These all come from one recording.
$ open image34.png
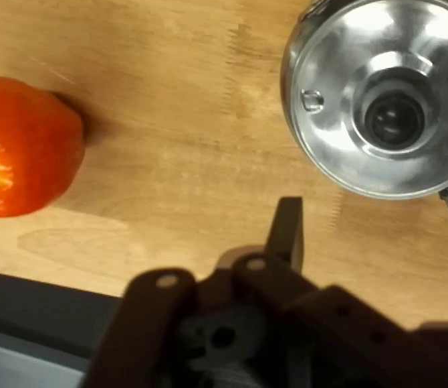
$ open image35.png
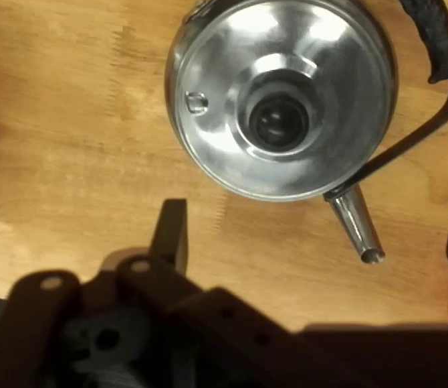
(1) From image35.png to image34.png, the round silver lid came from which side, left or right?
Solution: left
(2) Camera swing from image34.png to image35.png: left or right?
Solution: right
